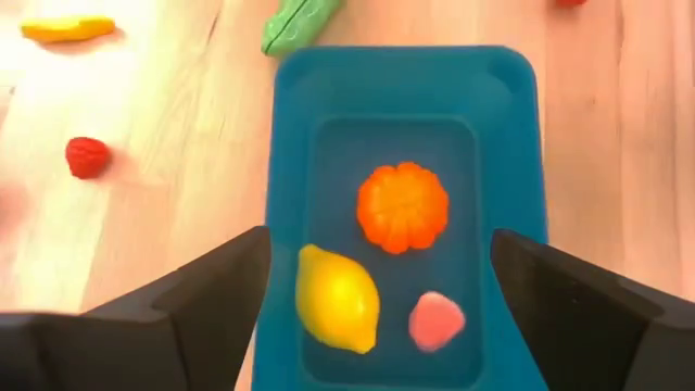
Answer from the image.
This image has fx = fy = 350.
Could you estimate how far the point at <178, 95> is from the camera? around 25.3 centimetres
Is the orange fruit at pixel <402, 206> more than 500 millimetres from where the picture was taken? no
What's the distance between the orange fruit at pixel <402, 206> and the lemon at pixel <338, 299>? around 5.8 centimetres
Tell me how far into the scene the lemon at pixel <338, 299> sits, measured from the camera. around 17.8 centimetres
